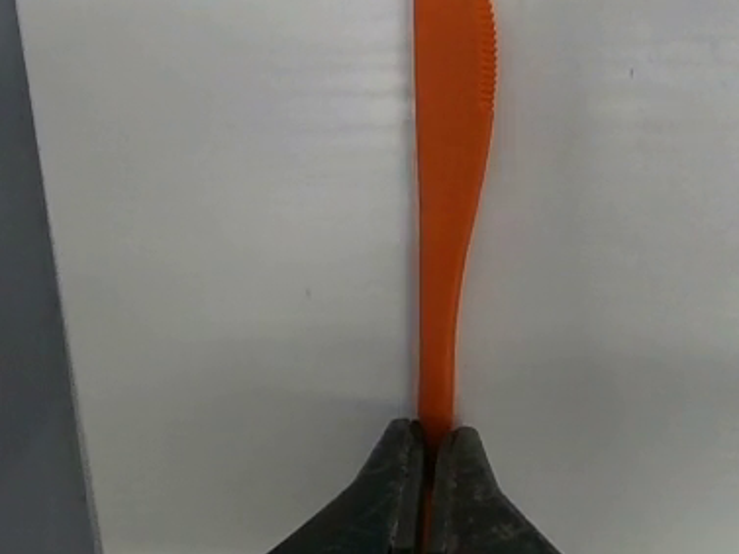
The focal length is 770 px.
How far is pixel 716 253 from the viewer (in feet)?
0.44

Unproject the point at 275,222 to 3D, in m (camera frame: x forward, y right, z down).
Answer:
(0.147, -0.017, -0.010)

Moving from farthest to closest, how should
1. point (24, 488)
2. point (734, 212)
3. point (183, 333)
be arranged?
1. point (24, 488)
2. point (183, 333)
3. point (734, 212)

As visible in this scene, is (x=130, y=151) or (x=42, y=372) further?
(x=42, y=372)

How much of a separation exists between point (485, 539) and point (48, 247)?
0.386 ft

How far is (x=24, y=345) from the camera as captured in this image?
17.4cm

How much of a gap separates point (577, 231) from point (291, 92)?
0.186ft

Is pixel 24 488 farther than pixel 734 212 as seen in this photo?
Yes

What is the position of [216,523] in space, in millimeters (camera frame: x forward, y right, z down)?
(164, -32, 53)

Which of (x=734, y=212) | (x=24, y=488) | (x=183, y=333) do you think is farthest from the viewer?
(x=24, y=488)

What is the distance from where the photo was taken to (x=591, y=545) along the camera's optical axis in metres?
0.15

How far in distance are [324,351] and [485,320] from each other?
0.105 feet

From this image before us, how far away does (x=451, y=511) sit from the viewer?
9.3 centimetres

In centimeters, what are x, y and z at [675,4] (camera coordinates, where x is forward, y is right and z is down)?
(12.7, 5.1, -4.6)

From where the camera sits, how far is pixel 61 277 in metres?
0.16

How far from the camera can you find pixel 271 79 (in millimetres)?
142

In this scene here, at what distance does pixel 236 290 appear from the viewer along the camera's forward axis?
0.15 m

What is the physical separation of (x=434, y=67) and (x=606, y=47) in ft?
0.10

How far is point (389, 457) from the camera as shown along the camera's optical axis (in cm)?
11.9

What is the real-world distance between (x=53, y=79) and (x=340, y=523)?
10.1cm

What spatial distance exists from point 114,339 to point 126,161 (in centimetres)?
3.5

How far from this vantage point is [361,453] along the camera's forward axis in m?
0.15

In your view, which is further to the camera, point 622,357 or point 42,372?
point 42,372
